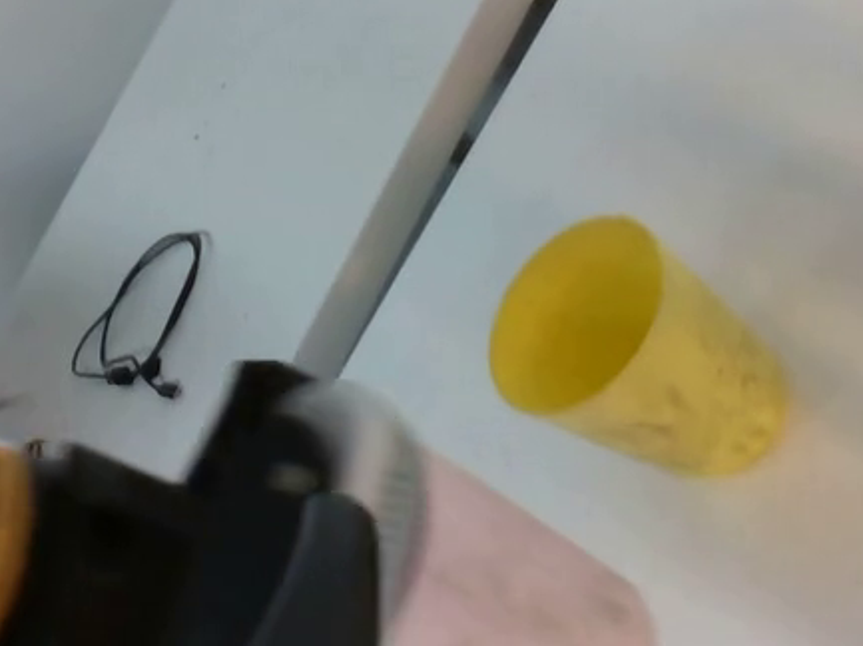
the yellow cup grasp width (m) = 0.065
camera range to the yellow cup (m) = 0.459
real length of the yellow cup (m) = 0.107
